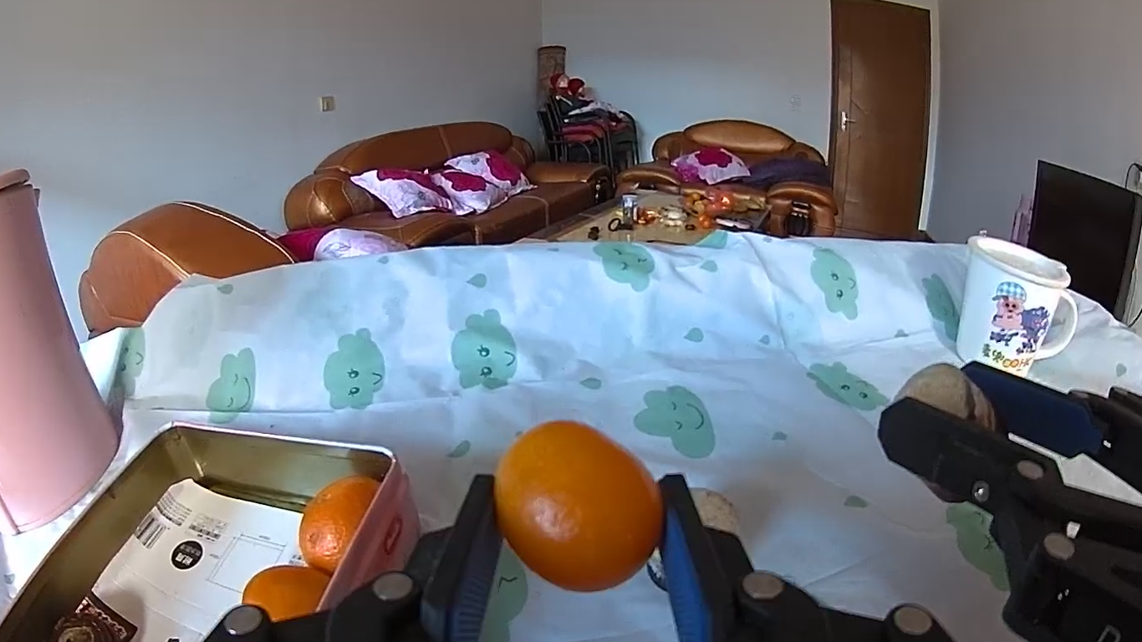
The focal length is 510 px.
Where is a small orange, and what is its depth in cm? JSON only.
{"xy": [576, 499], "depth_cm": 10.0}
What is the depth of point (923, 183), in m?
3.445
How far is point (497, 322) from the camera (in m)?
0.354
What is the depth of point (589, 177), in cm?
343.1
